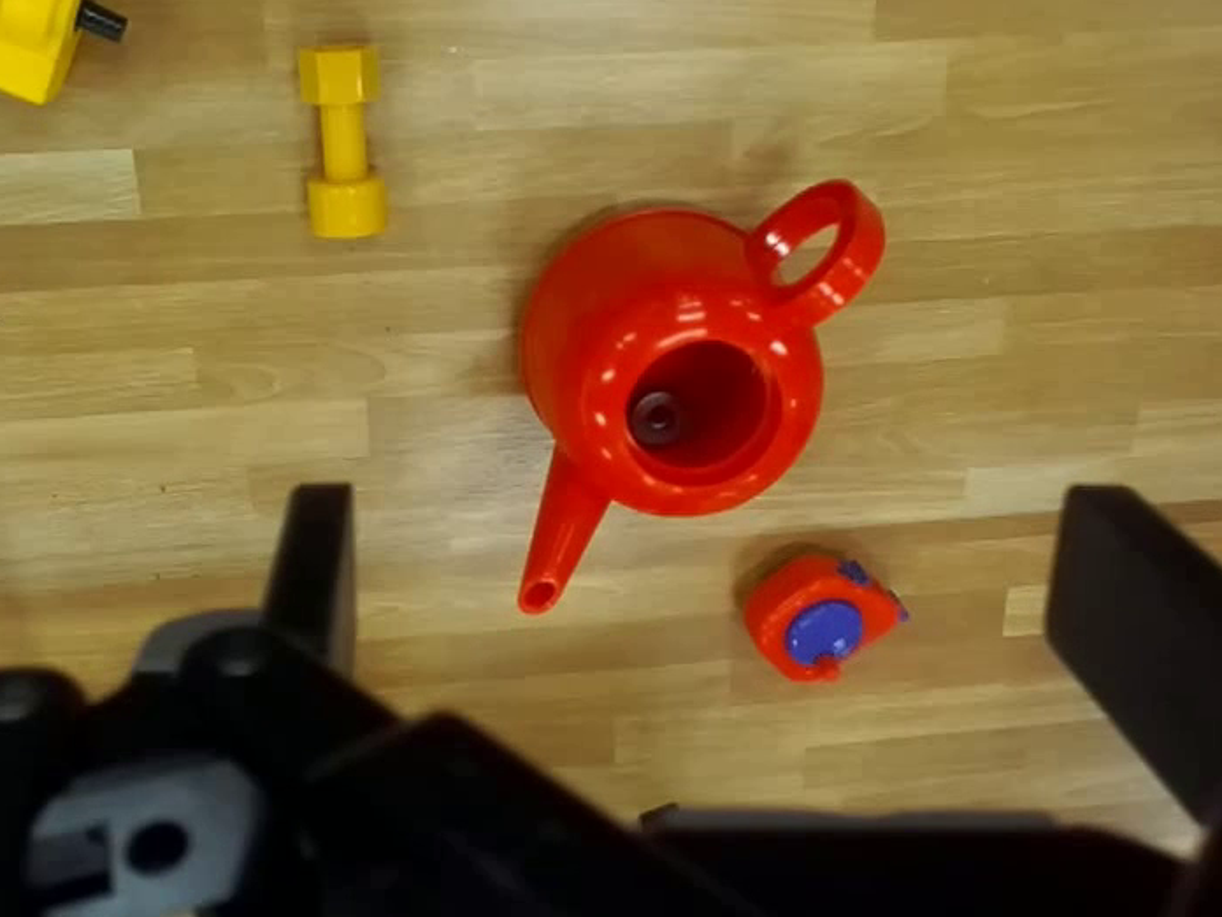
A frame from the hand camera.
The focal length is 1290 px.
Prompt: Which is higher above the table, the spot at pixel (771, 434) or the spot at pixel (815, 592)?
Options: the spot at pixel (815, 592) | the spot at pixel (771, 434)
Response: the spot at pixel (771, 434)

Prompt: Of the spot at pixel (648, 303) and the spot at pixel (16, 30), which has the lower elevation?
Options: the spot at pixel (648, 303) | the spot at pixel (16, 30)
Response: the spot at pixel (16, 30)

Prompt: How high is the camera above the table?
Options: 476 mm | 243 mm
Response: 476 mm

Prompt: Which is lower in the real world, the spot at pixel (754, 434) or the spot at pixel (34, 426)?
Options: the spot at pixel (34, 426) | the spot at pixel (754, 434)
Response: the spot at pixel (34, 426)

